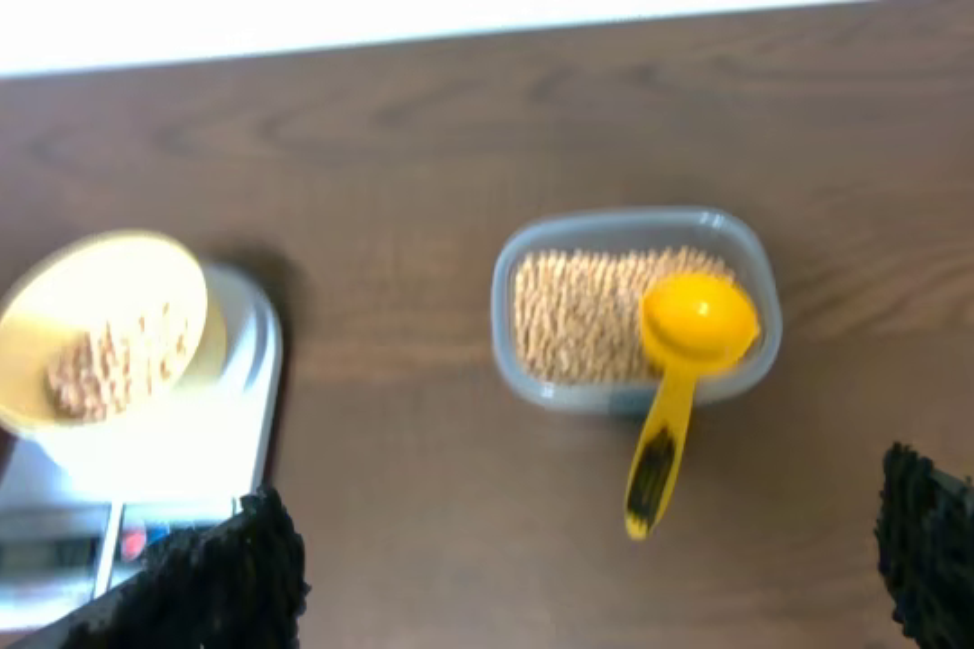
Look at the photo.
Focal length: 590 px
So is the bowl seen at (639, 228) left of the fingers, or right of them?
Answer:
right
So is the scale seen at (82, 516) left of the fingers, or right of them?
Answer:
left
So is the yellow scoop seen at (700, 316) left of the fingers, or right of them?
Answer:
right
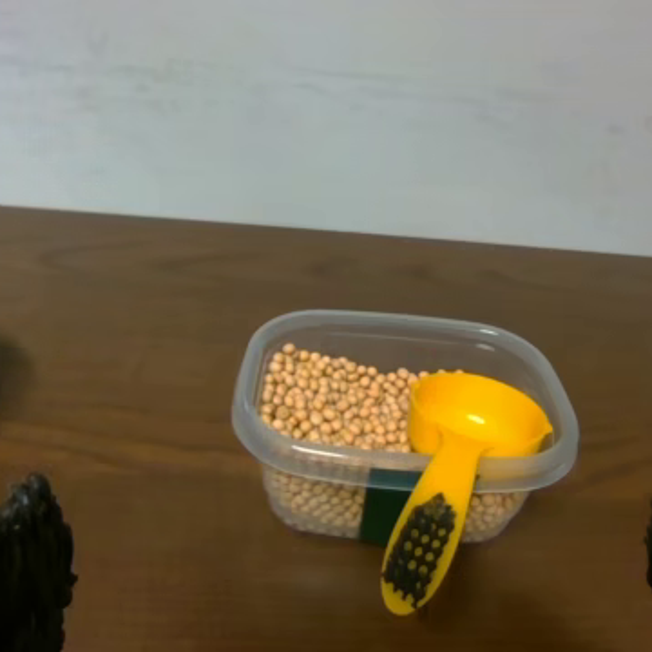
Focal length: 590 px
So is the yellow scoop seen at (477, 419) left of the fingers, or right of them?
Answer:
right
